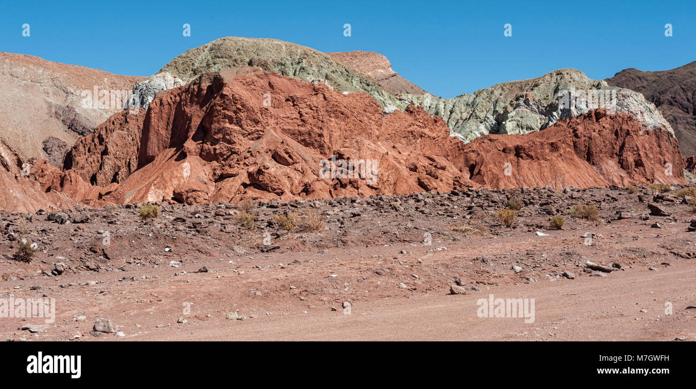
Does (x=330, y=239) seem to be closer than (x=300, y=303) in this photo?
No

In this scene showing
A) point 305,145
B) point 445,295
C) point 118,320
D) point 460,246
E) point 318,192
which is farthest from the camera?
point 305,145

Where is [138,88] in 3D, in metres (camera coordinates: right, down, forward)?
(-30.16, -15.25, 79.00)

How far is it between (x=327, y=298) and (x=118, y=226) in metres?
10.7

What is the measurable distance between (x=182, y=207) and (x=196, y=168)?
1150 cm

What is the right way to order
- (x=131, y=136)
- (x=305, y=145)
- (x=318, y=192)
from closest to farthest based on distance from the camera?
(x=318, y=192), (x=305, y=145), (x=131, y=136)

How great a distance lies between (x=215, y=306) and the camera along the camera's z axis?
29.6ft

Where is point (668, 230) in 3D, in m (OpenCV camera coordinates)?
(10.39, 1.18, 17.77)

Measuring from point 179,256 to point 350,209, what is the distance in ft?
32.0

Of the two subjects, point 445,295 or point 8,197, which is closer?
point 445,295

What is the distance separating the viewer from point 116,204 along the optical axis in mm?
32812

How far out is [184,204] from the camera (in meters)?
30.6

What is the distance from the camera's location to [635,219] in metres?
20.8

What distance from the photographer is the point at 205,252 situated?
48.5 feet

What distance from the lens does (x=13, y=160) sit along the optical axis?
2475 cm

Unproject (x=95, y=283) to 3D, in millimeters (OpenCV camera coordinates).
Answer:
(-5015, 1766, 10906)

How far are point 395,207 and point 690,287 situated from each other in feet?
43.7

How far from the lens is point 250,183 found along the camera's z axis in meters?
33.6

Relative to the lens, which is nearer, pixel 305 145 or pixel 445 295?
pixel 445 295

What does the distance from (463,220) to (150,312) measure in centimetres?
1382

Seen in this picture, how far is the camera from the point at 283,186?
33188 mm

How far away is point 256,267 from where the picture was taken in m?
12.5

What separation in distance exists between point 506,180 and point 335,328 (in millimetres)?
46832
